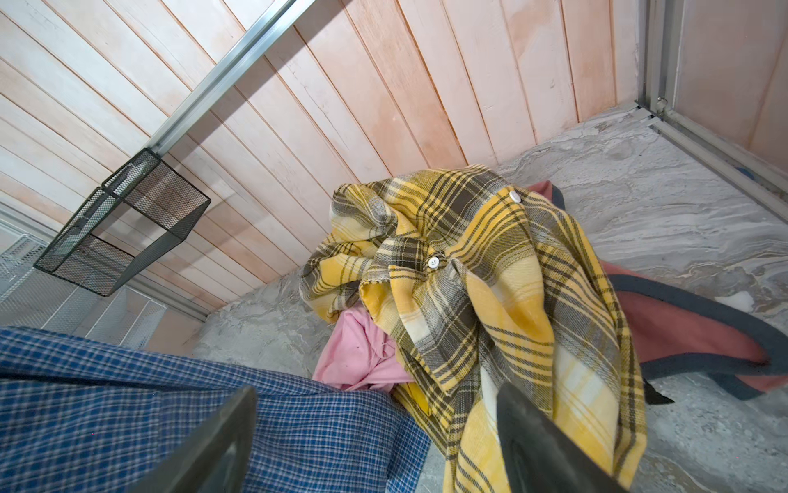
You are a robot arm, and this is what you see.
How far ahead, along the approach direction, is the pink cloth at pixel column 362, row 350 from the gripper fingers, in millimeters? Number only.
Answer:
183
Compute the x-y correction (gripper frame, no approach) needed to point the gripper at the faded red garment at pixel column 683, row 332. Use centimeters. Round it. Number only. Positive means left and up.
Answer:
-27, -9
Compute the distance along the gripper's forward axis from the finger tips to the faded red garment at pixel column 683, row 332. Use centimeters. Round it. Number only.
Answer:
11
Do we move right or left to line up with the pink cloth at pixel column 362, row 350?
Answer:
left
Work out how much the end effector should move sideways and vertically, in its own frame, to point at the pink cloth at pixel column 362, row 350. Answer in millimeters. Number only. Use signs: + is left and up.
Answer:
12, -176
